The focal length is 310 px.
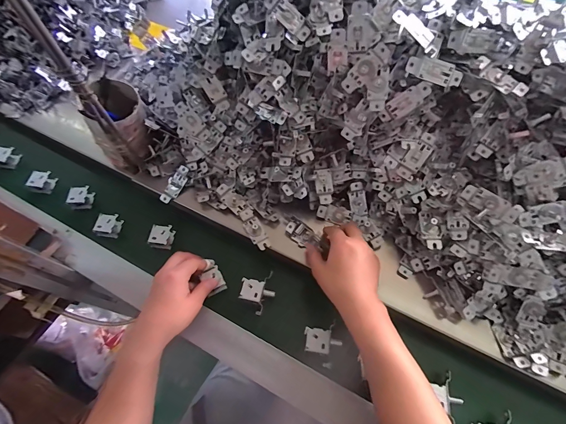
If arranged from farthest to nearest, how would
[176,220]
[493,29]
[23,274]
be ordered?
[176,220] → [23,274] → [493,29]

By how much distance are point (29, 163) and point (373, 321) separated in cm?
66.8

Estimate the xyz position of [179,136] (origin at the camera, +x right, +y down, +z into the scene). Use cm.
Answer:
(-16.2, -11.8, 49.1)

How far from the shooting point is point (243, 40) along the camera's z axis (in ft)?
1.33

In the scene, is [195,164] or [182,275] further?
[195,164]

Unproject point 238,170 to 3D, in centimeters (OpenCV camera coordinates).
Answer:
(-6.7, -6.3, 47.8)

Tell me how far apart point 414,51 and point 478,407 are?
1.508 feet

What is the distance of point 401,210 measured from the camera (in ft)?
1.43

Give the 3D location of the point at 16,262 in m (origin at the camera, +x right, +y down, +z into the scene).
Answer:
(-0.328, 0.063, 0.387)

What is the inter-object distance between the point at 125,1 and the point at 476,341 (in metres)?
0.94

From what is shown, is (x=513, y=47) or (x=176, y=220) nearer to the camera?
(x=513, y=47)

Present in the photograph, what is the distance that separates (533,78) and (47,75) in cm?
78.6

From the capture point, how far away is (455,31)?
0.36m

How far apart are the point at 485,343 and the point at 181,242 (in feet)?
1.64

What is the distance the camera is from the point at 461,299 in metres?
0.40

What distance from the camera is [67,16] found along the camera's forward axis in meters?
0.64

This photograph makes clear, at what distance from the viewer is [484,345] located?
0.40 meters

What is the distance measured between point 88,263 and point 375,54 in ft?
1.70

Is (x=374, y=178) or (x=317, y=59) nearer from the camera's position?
(x=317, y=59)

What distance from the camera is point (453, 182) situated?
415 millimetres

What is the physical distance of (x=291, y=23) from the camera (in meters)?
0.39

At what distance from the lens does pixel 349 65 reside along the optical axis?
1.285 ft

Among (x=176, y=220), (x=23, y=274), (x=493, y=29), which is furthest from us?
(x=176, y=220)
